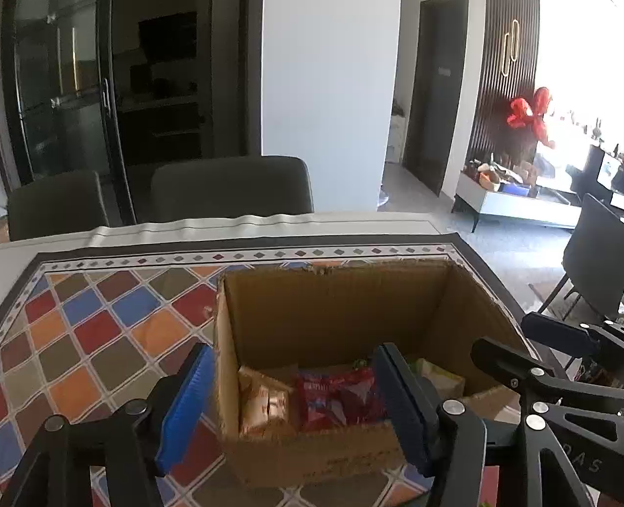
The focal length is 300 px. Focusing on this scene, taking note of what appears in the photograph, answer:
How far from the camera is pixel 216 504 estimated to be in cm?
19.5

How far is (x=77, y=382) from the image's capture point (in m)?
0.270

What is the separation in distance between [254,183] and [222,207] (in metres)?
0.088

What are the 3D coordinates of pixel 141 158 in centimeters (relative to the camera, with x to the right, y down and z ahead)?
(-181.7, -106.3, 278.8)

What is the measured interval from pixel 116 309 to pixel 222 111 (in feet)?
4.029

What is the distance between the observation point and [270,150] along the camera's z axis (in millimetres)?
1286

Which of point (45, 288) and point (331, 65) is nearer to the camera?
point (45, 288)

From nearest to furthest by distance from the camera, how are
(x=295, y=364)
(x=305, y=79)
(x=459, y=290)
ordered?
(x=459, y=290), (x=295, y=364), (x=305, y=79)

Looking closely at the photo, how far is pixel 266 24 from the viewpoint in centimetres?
95.9

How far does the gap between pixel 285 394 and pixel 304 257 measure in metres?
0.296

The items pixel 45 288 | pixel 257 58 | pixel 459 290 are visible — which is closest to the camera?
pixel 459 290

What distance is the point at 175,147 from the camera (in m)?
2.809

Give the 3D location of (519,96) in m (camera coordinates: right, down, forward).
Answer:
(1.801, -1.374, 1.888)

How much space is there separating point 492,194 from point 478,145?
506mm

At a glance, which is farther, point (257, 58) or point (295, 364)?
point (257, 58)

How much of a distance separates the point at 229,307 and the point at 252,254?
0.269 meters

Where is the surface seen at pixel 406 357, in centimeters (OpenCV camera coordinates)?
(11.9, 12.7, 34.8)

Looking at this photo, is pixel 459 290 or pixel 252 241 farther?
pixel 252 241

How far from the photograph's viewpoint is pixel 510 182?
1985mm

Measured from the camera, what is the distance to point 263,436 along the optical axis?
132 millimetres

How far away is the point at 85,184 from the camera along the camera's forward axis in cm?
62.2

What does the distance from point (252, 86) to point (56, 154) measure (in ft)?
3.741

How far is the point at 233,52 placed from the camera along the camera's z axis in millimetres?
1126
